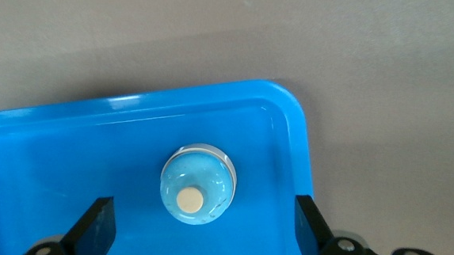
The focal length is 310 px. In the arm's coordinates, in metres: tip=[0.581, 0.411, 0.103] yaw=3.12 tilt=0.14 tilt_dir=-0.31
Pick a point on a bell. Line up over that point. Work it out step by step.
Bell: pixel (197, 184)
Where the gripper would land: (226, 150)
Offset right in the image ~ -0.018 m
Offset up in the image ~ -0.017 m
Image right, in the arm's axes = (cos(yaw), sin(yaw)) = (cos(3.12), sin(3.12)) = (-1.000, 0.022)
Image up, in the arm's axes = (-sin(yaw), cos(yaw)) = (-0.022, -1.000)
Move = offset right * image right + offset up * image up = -0.018 * (-1.000, 0.022) + (-0.017) * (-0.022, -1.000) = (0.018, 0.017) m
Goal = tip + move = (0.581, 0.411) + (0.018, 0.017) = (0.599, 0.428) m
Distance to move = sqrt(0.018**2 + 0.017**2) = 0.025 m
Lined up already (within 0.02 m)? 0.025 >= 0.02, so no
